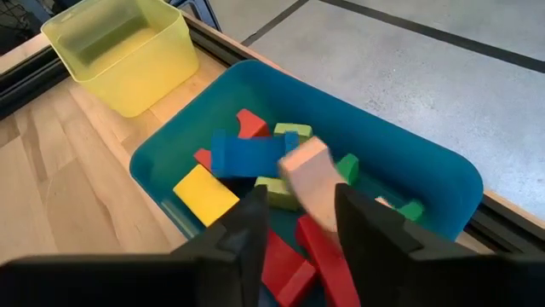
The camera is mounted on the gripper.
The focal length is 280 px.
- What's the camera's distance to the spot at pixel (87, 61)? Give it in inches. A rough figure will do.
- around 15 inches
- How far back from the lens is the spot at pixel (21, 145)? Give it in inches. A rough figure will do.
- around 13 inches
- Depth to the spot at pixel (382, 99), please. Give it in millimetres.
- around 1314 millimetres
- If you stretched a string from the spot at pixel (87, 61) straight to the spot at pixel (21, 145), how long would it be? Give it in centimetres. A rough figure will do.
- around 14 centimetres
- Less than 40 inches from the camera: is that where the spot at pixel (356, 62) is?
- no
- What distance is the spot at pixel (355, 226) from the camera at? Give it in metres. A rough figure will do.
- around 0.08 metres
